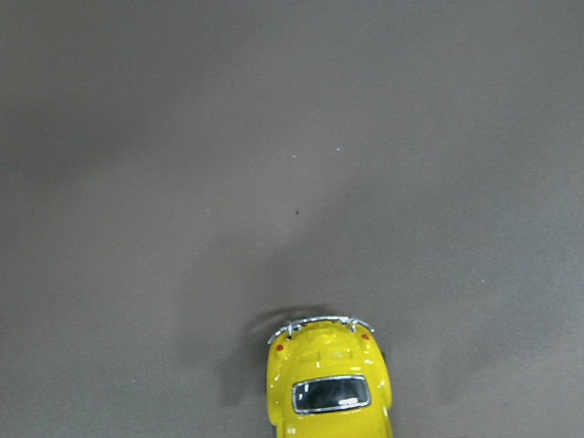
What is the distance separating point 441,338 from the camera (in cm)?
18.0

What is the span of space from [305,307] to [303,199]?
0.153 ft

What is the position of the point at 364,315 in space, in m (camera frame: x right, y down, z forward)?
(0.031, 0.040, 0.181)

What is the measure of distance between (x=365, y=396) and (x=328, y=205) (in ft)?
0.262

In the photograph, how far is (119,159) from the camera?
0.187 meters

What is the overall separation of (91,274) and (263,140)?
3.72 inches

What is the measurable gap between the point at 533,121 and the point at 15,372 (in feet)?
0.819

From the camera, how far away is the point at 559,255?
0.183 m

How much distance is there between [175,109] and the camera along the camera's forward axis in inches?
7.44

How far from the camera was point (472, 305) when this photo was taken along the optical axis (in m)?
0.182

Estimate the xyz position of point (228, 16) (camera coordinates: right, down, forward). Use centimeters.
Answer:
(-2.9, -9.3, 19.2)

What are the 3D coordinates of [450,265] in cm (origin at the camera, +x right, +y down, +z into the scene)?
(6.8, 1.9, 18.3)

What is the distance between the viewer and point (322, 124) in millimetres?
188

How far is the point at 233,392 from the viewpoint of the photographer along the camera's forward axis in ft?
0.585

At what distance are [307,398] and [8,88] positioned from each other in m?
0.185

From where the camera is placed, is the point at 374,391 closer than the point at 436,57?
Yes

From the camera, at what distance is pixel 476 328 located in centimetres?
18.1

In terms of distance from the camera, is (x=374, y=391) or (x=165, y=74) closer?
(x=374, y=391)

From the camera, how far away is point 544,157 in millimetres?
187

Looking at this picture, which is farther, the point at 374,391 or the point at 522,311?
the point at 522,311

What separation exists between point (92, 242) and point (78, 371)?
55 mm
